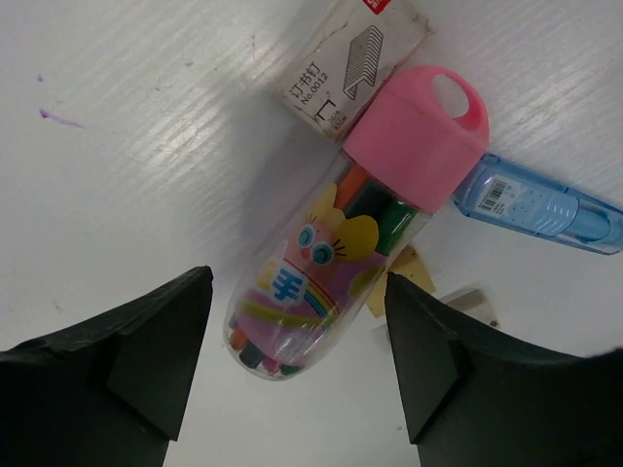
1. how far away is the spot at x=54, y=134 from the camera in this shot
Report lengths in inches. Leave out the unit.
6.1
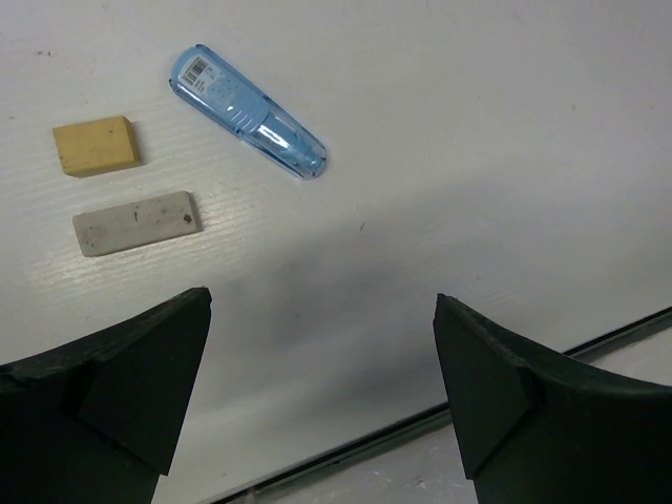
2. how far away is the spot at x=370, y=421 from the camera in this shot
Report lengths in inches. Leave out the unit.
8.9
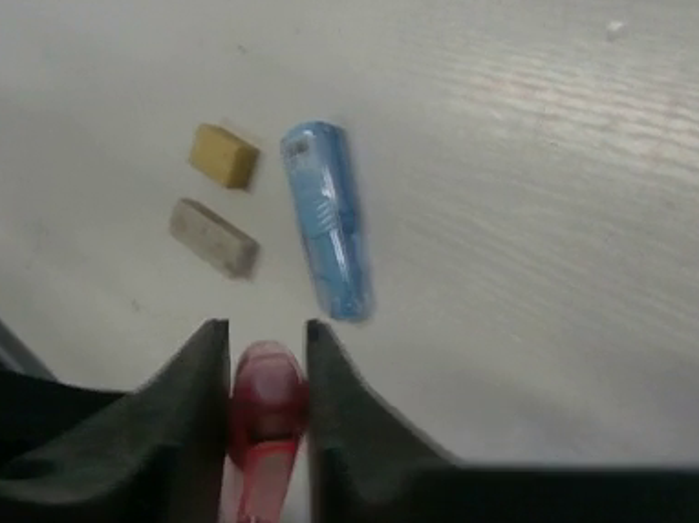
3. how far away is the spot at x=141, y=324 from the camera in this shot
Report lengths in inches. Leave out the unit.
15.8
